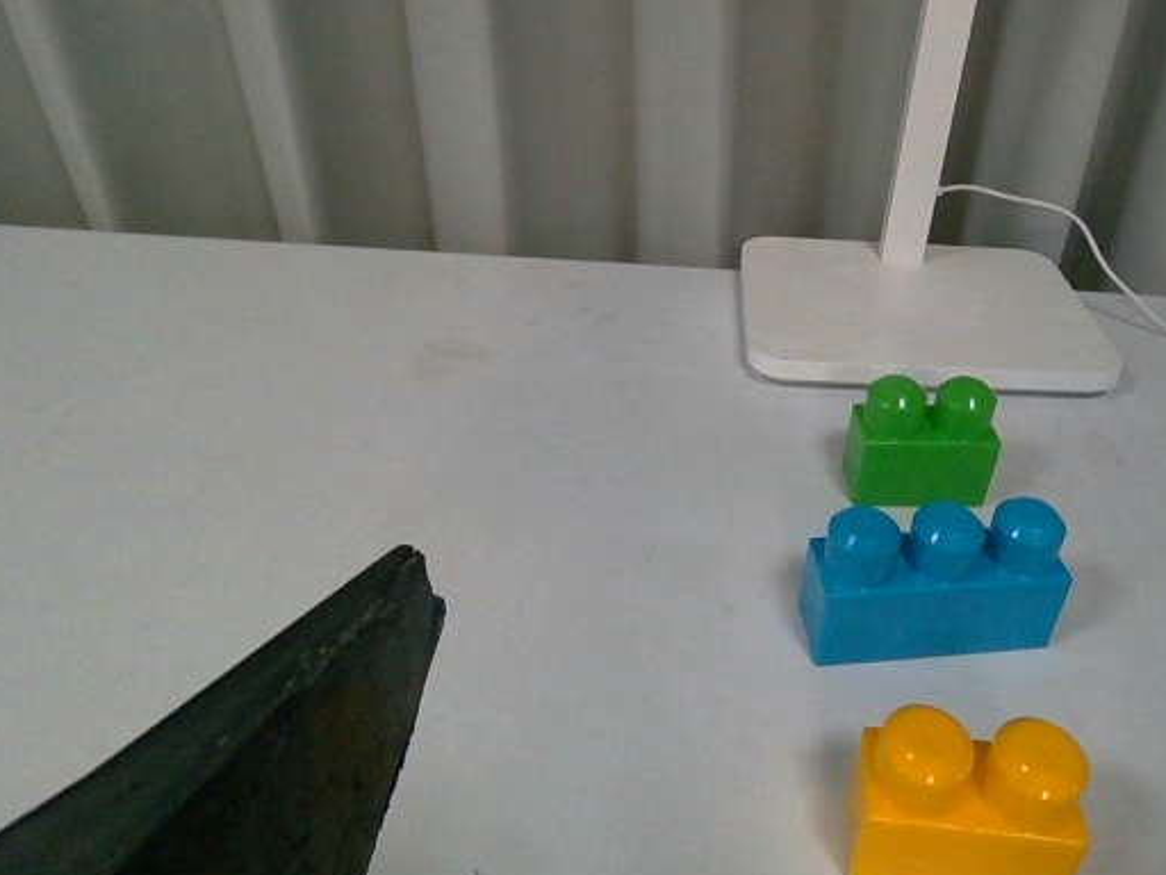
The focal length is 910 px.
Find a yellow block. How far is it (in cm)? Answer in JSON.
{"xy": [971, 812], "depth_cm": 25.7}
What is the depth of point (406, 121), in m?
0.666
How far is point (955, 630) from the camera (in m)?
0.348
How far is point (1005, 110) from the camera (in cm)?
62.6
